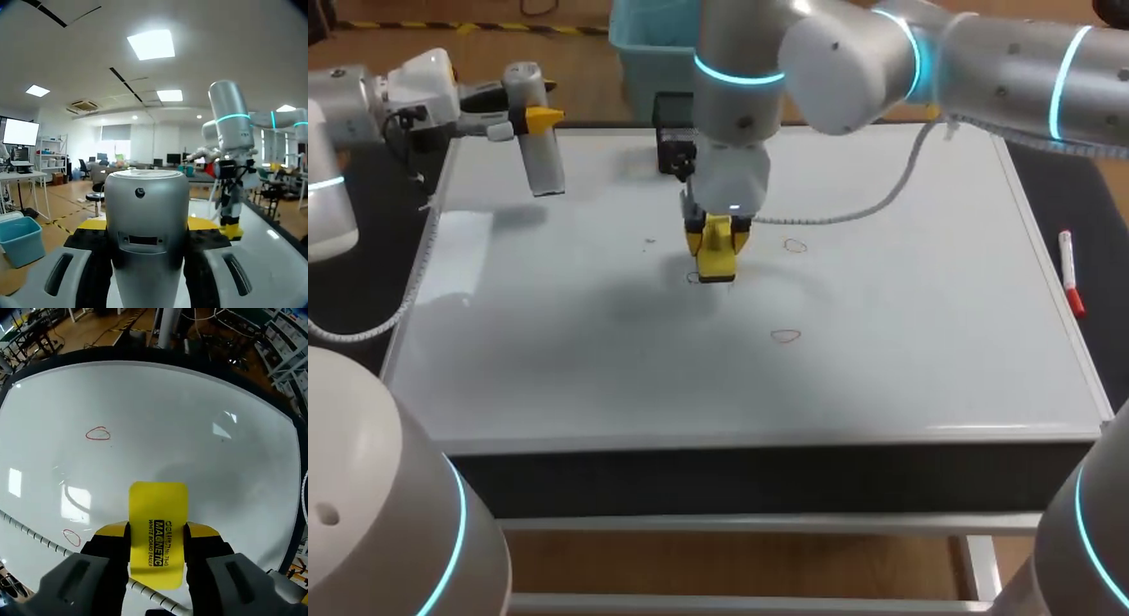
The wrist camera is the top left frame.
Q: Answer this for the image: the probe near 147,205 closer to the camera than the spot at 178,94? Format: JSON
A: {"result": true}
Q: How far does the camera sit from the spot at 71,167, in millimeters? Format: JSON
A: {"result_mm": 4466}
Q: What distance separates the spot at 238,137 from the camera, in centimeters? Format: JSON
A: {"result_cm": 26.4}
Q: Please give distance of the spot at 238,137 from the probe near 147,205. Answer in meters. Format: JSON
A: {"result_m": 0.286}
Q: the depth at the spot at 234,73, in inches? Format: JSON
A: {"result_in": 75.5}
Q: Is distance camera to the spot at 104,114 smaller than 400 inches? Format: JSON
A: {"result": true}
